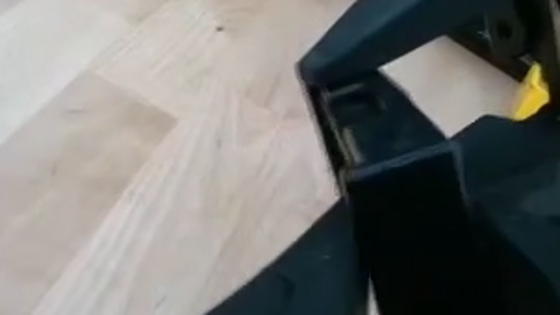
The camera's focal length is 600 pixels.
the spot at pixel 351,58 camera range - 11.5 centimeters
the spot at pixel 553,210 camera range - 13.6 centimeters
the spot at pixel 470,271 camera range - 8.6 centimeters
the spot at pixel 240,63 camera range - 35.1 centimeters
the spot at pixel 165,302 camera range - 22.8 centimeters
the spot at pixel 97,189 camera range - 24.9 centimeters
